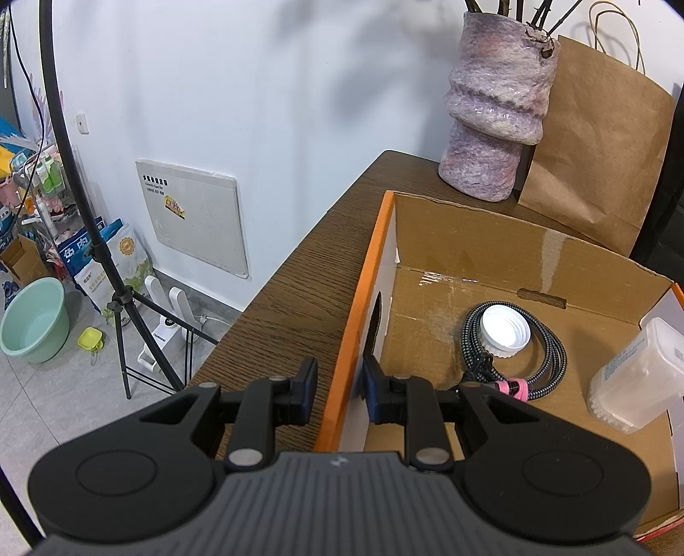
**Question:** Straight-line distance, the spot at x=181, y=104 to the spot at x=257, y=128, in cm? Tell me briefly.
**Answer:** The straight-line distance between the spot at x=181, y=104 and the spot at x=257, y=128 is 23.7 cm.

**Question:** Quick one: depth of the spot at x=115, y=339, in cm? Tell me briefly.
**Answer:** Measured from the camera, the spot at x=115, y=339 is 101.5 cm away.

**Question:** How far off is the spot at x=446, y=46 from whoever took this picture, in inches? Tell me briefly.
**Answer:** The distance from the camera to the spot at x=446, y=46 is 14.0 in.

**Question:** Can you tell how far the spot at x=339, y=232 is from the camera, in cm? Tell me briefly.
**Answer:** The distance between the lens and the spot at x=339, y=232 is 30.6 cm.

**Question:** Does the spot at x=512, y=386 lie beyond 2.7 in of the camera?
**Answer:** Yes

